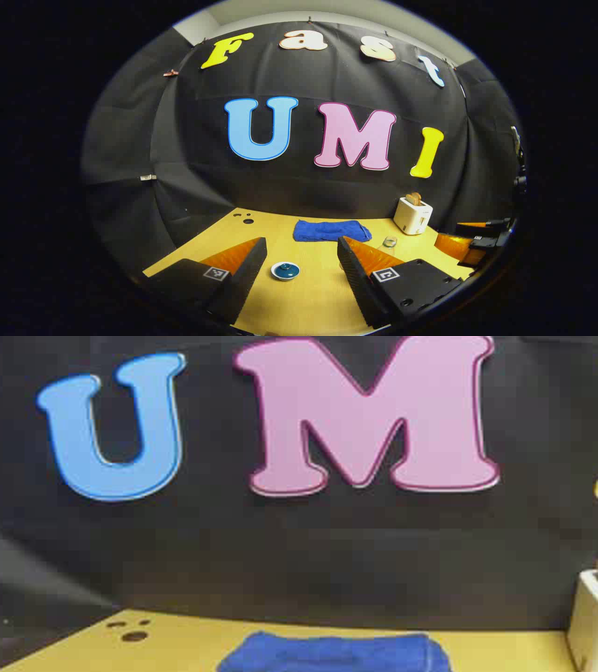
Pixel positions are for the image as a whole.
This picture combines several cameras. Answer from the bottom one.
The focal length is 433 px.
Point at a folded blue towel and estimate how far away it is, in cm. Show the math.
Pixel: (336, 663)
Edges: (221, 662), (451, 666)
Size in the image = √((451 - 221)² + (666 - 662)²) = 230 px
Actual size ≈ 34.8 cm
Distance from the camera = focal length · actual size / size in the image = 433 · 34.8 / 230 = 65.5 cm
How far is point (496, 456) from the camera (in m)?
0.606
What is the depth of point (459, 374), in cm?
56.6
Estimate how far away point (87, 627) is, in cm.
78.9
